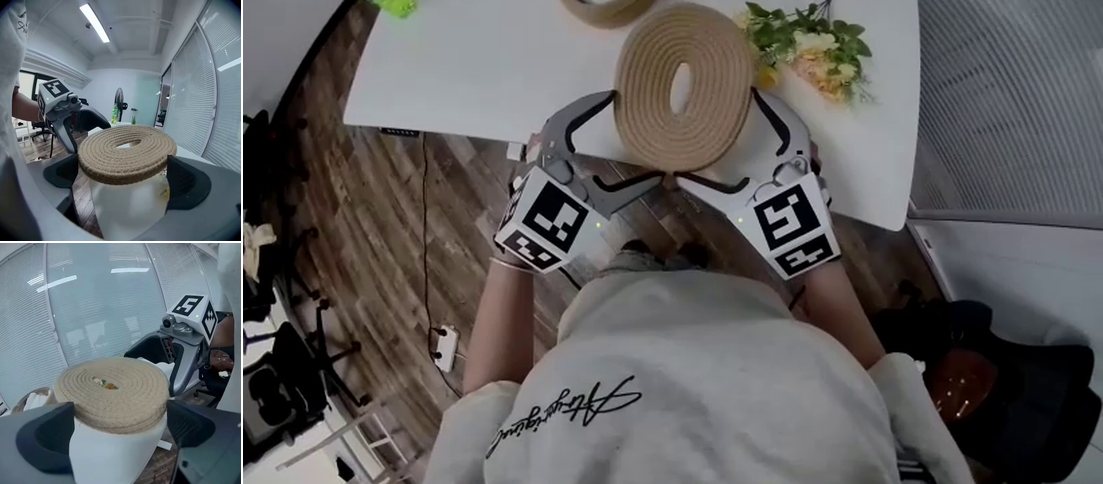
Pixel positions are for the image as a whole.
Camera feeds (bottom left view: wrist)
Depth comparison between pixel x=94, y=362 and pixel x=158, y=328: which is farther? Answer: pixel x=158, y=328
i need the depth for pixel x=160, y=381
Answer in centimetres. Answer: 10.7 cm
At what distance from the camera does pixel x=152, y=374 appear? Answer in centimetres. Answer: 11.7 cm
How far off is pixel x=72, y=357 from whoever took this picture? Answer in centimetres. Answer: 76.9 cm
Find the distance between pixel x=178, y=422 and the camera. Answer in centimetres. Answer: 6.4 cm
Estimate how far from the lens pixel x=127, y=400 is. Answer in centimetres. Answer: 9.4 cm
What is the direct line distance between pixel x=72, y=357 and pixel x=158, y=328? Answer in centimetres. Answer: 87.4 cm
